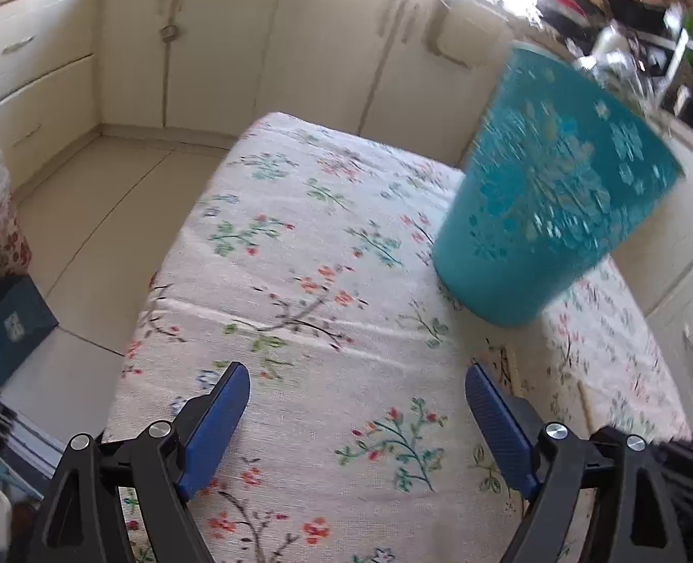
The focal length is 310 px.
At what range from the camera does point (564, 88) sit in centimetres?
9.4

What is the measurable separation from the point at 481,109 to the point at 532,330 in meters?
0.925

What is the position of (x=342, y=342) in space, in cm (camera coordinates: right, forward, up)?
(-0.2, 15.4, -3.1)

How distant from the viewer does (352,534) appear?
0.092 m

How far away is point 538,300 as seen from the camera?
171 mm

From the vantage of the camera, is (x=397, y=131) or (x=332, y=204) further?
(x=397, y=131)

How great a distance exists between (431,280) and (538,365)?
98 mm

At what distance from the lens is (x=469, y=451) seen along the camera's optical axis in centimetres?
12.9

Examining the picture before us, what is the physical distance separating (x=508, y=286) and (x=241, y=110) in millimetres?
1055

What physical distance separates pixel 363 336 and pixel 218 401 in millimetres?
88

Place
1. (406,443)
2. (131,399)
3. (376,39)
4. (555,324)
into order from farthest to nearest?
(376,39) → (555,324) → (406,443) → (131,399)

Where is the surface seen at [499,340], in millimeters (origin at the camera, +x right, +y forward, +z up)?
(100, 184, -39)

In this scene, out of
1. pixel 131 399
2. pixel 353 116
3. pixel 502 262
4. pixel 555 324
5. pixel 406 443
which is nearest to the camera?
pixel 131 399

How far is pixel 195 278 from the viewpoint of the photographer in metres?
0.152

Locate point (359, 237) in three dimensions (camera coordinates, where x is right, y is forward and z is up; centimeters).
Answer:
(0.9, 21.1, 3.0)

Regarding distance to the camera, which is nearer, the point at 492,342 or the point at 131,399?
the point at 131,399

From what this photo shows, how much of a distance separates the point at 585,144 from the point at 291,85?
982mm

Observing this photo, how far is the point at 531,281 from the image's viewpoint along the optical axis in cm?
15.9

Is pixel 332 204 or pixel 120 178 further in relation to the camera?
pixel 120 178

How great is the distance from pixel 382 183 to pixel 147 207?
791mm

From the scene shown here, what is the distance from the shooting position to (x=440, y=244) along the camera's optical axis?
0.690ft

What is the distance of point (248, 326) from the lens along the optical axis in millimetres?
144

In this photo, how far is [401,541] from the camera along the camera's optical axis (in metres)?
0.093
